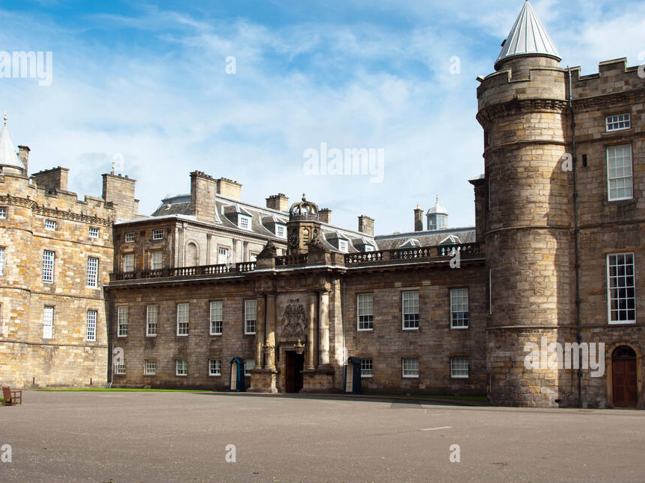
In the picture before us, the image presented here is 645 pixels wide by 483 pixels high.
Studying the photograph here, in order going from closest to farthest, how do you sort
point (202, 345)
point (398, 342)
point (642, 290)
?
point (642, 290)
point (398, 342)
point (202, 345)

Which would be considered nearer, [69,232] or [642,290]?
[642,290]

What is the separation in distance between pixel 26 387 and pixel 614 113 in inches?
1406

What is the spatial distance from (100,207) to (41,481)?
146ft

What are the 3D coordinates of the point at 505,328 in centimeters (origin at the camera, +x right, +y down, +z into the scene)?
(744, 354, 3330)

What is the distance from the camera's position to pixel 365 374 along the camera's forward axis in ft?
143

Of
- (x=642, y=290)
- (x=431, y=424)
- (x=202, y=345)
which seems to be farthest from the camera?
(x=202, y=345)

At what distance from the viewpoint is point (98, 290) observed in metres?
54.0

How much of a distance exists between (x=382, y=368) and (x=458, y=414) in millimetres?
16274

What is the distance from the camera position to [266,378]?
1764 inches

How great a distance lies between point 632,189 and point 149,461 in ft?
82.4

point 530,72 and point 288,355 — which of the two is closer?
point 530,72

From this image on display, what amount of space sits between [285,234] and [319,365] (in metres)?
20.1

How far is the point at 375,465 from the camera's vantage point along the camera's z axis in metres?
13.3

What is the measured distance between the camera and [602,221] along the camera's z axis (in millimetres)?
33122

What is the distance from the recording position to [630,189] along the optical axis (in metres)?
32.8

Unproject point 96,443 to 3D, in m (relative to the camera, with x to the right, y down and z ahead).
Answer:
(-4.49, 4.00, 16.67)

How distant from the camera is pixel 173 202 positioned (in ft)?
193

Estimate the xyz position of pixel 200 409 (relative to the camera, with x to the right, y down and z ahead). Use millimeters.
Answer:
(-4252, 5863, 29129)

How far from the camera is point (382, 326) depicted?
4317 centimetres

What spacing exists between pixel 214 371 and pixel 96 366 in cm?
902

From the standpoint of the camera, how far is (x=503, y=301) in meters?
33.6

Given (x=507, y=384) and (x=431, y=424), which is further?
(x=507, y=384)
